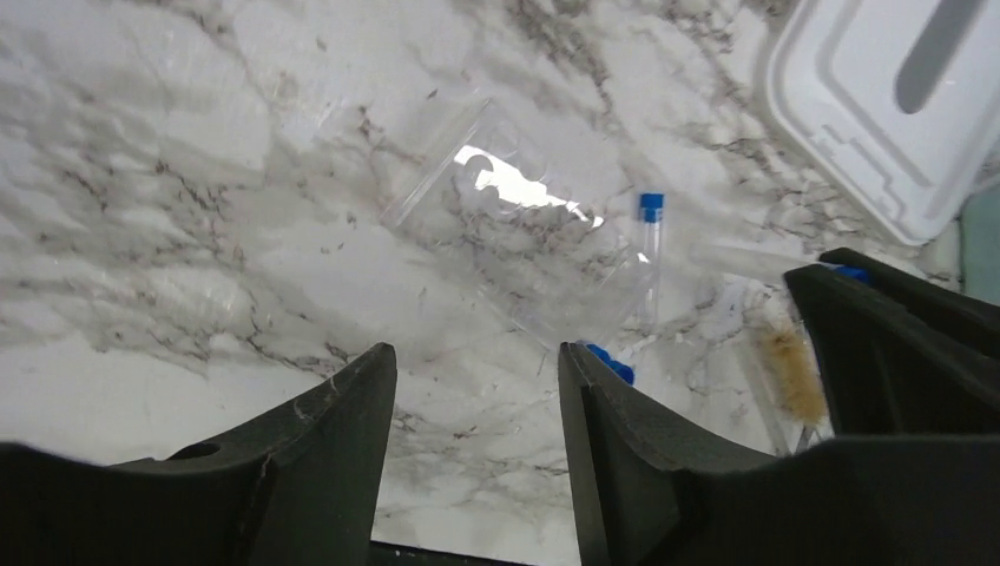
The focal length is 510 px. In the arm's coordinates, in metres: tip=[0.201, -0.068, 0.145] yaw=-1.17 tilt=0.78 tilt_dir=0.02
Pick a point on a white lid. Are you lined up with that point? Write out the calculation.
White lid: at (883, 67)
Spot straight below the gripper: (403, 288)
Error right in the picture ≈ 0.312 m
Error up in the picture ≈ 0.134 m
Picture right, in the arm's axes = (cos(yaw), sin(yaw)) = (cos(-1.17), sin(-1.17)) = (0.390, -0.921)
Picture up, in the arm's axes = (-sin(yaw), cos(yaw)) = (0.921, 0.390)
Move = error right × picture right + error up × picture up = 0.312 × (0.390, -0.921) + 0.134 × (0.921, 0.390) = (0.245, -0.235) m
Target = tip + move = (0.201, -0.068) + (0.245, -0.235) = (0.446, -0.303) m
Length of the move = √(0.245² + (-0.235)²) = 0.339 m
Lined up (within 0.02 m)? 0.339 ≥ 0.02, so no
